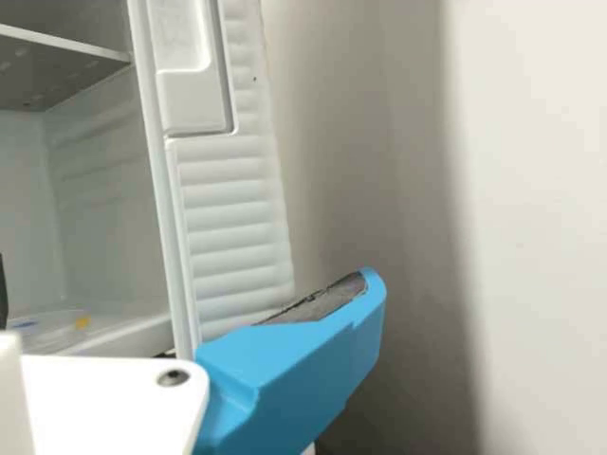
| distance from camera to the recessed handle at (194, 100) | 12 cm |
| the point at (401, 205) depth | 24 cm |
| the door at (229, 199) distance from viewpoint | 13 cm |
| z offset the point at (55, 248) from the point at (271, 168) | 41 cm |
| the point at (237, 169) camera range | 13 cm |
| depth of the point at (199, 143) | 12 cm |
| lens-to-point at (40, 115) distance | 53 cm |
